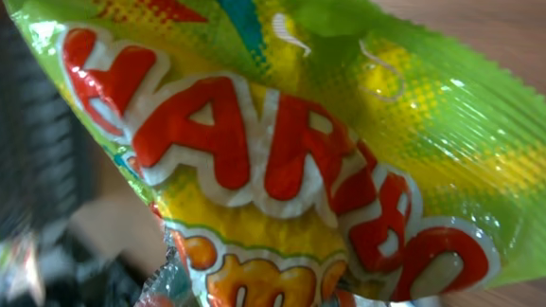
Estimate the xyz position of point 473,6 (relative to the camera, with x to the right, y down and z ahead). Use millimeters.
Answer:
(109, -80, 171)

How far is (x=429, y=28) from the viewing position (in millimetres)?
186

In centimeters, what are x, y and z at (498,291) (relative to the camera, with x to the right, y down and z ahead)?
(13.5, 8.3, 18.6)

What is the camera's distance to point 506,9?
163mm

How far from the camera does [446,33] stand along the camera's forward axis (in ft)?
0.594

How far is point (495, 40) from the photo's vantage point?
0.550ft

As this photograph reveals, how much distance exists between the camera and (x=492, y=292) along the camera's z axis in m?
0.188

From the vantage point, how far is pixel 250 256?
0.206 ft

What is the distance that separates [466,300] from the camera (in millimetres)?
197

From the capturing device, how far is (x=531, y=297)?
17.7cm

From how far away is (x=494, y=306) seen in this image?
0.190 meters

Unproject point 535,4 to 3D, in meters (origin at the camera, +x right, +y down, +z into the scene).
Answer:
(0.129, -0.073, 0.156)
